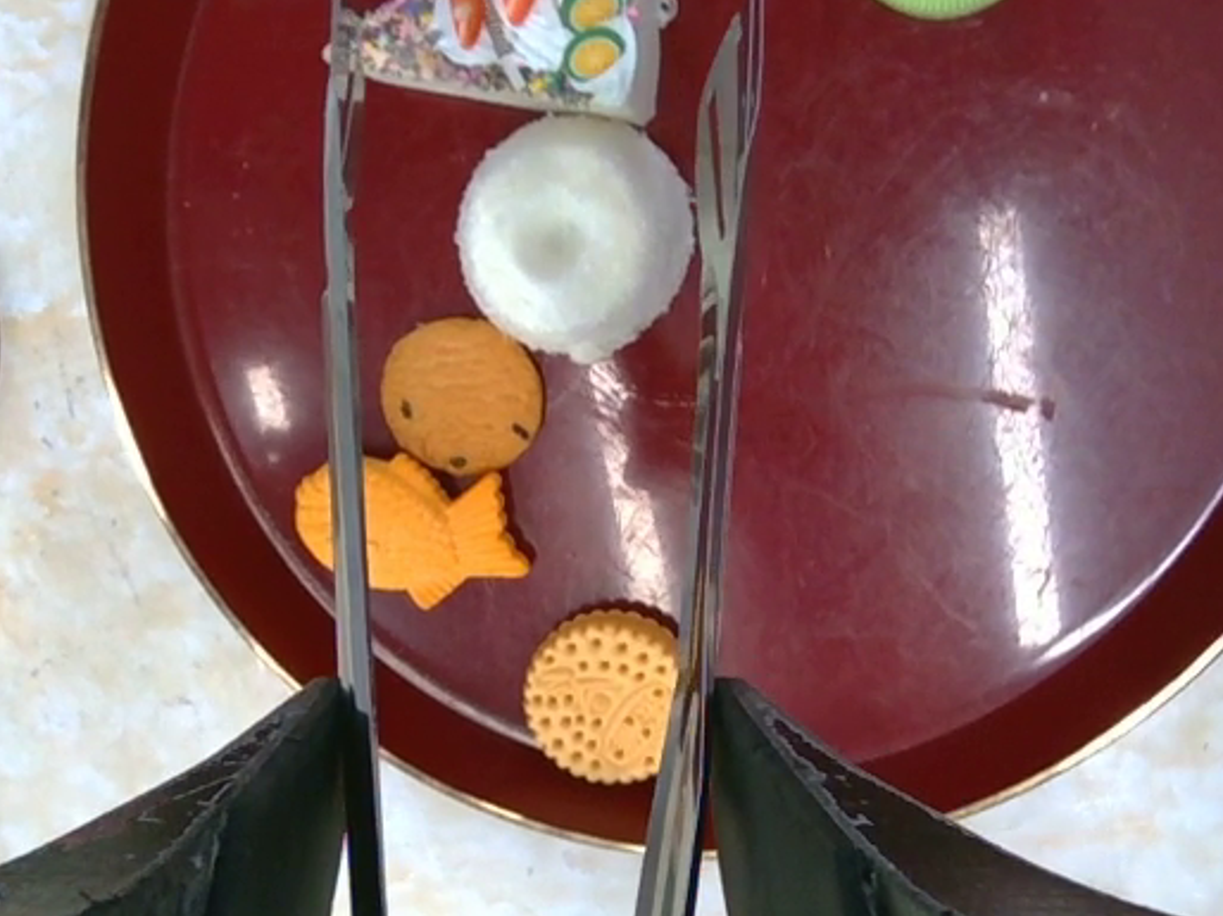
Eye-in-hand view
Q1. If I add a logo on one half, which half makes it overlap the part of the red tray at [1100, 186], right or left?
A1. right

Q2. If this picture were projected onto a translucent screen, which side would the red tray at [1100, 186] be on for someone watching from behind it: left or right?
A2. left

